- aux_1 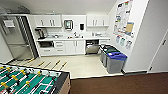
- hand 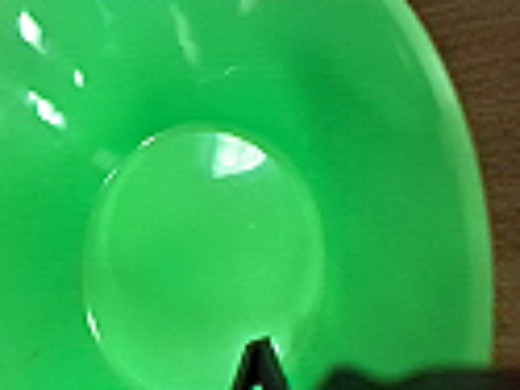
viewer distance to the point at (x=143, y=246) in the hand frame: 0.19m
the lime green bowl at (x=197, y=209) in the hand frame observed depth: 0.19m
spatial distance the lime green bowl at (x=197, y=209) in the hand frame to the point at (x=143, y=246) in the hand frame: 0.04m
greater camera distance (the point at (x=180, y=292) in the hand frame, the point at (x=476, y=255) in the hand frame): the point at (x=180, y=292) in the hand frame
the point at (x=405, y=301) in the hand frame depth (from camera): 0.10m
